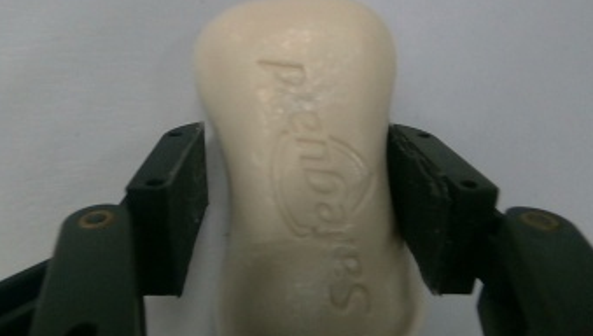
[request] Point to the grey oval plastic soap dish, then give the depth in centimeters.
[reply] I can't find the grey oval plastic soap dish in this picture.
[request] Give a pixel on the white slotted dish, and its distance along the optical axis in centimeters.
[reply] I don't see any white slotted dish in this image.
